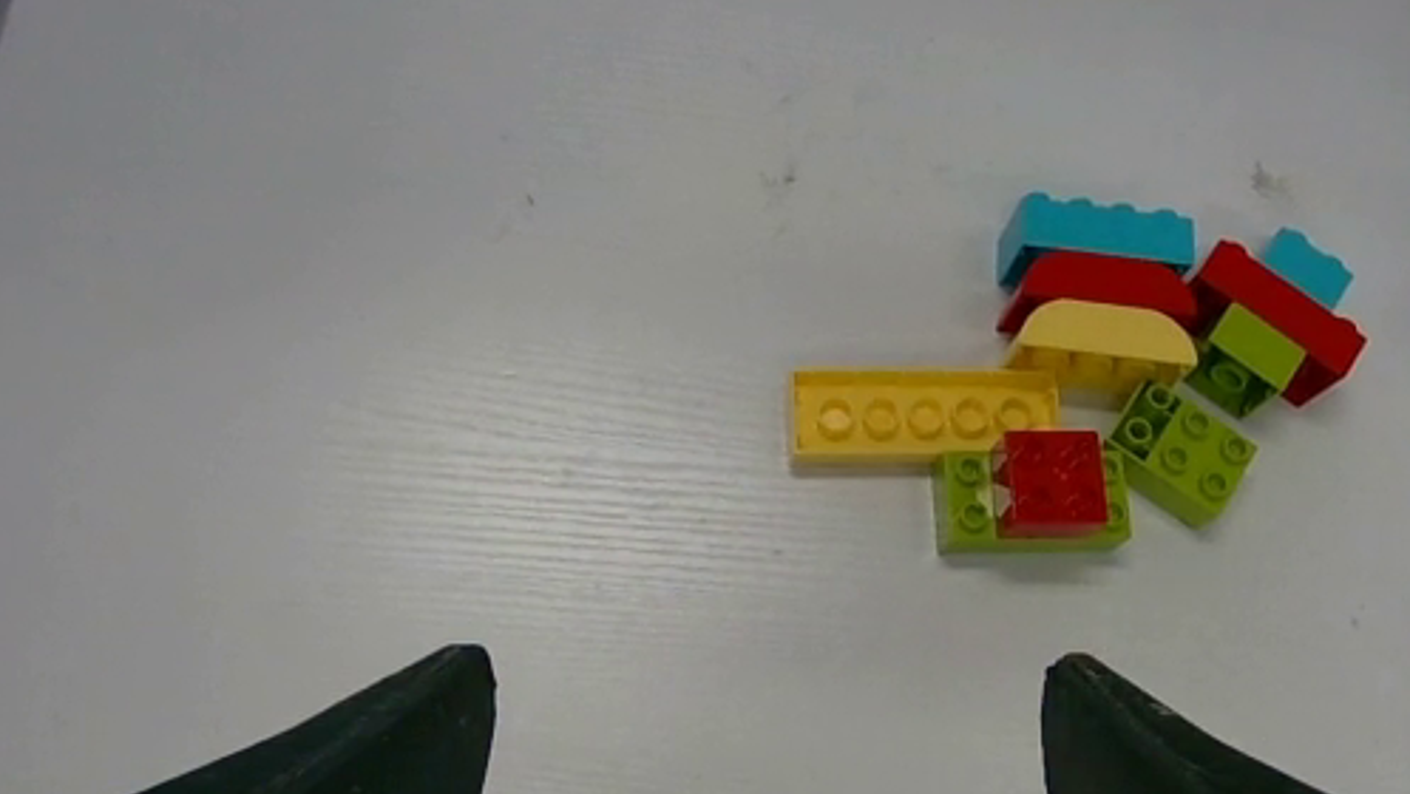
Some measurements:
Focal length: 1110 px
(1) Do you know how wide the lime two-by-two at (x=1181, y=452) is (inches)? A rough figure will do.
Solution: around 2 inches
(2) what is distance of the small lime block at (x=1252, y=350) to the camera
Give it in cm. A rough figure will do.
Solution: around 38 centimetres
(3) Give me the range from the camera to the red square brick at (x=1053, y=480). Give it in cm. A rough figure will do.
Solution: around 35 centimetres
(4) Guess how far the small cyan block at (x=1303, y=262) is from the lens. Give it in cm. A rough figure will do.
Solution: around 39 centimetres
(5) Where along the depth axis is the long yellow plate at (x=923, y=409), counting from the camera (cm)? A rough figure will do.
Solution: around 38 centimetres
